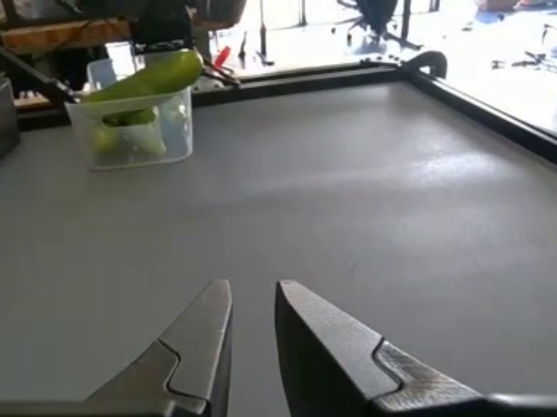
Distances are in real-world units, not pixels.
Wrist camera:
Next, the distance between the spot at pixel 204,264 and the spot at pixel 330,114.
Answer: approx. 36.1 cm
Camera distance of the spot at pixel 469,95?
Answer: approx. 64.8 cm
distance from camera to the spot at pixel 204,264?
Answer: approx. 35.5 cm
